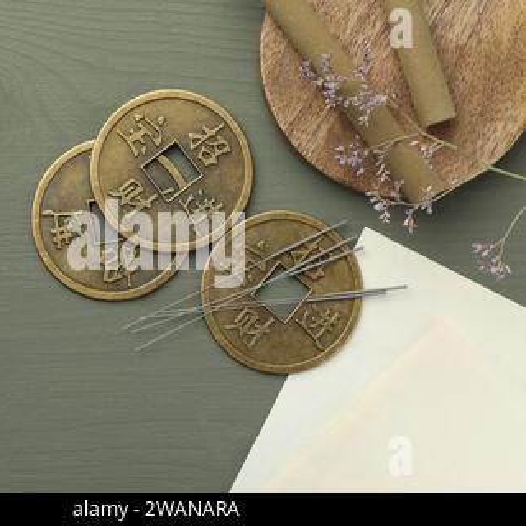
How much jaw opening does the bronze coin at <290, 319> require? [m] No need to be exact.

0.04 meters

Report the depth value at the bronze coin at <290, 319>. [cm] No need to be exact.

Close to 38 centimeters.

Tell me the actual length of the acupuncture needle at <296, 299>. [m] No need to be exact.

I'd guess 0.07 meters.

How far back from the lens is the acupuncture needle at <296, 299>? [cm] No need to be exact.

About 38 centimeters.

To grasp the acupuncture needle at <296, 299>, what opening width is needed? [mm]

Around 1 millimeter, I'd say.

